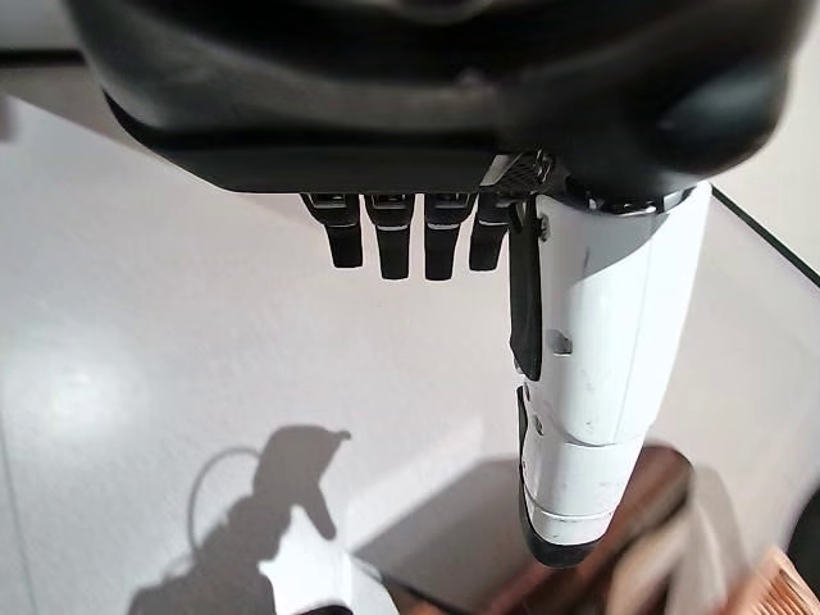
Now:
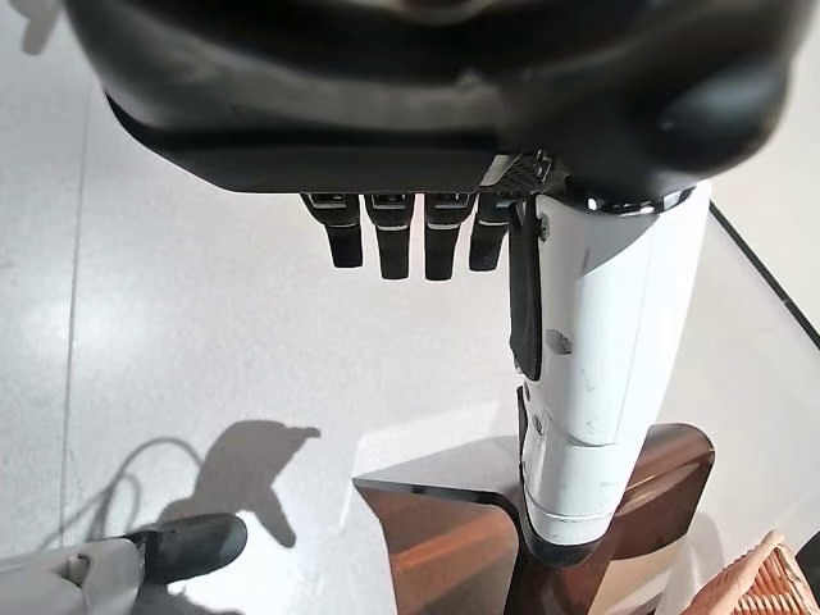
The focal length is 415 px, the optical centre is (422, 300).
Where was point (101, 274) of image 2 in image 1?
[67, 434]
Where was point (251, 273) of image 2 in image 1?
[223, 382]
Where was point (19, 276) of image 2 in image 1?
out of view
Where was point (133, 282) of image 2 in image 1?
[102, 432]
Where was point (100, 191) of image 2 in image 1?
[44, 340]
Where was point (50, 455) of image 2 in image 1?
out of view
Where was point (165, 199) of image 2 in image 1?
[115, 327]
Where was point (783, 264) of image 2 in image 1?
[754, 202]
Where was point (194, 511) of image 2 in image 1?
out of view
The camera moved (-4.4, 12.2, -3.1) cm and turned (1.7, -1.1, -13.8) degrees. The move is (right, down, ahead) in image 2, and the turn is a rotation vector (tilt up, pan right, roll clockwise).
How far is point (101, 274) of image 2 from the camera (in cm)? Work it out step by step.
In image 1: (67, 434)
Lens distortion: small
Without the rotation = (67, 434) rotated by (-1.7, 1.1, 13.8) degrees = (55, 358)
Disparity in y = 358 − 274 = 84 px
Pixels from centre = 358 − 300 = 58 px
Depth = (focal length × move down − pixels from centre × move ahead) ÷ disparity = (415 × 12.2 − 58 × (-3.1)) ÷ 84 = (5063 − (-179.8)) ÷ 84 = 5242.8 ÷ 84 = 62.4 cm
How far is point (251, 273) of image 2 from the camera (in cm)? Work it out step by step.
In image 1: (223, 382)
Lens distortion: small
Without the rotation = (223, 382) rotated by (-1.7, 1.1, 13.8) degrees = (217, 345)
Disparity in y = 345 − 273 = 72 px
Pixels from centre = 345 − 300 = 45 px
Depth = (focal length × move down − pixels from centre × move ahead) ÷ disparity = (415 × 12.2 − 45 × (-3.1)) ÷ 72 = (5063 − (-139.5)) ÷ 72 = 5202.5 ÷ 72 = 72.3 cm
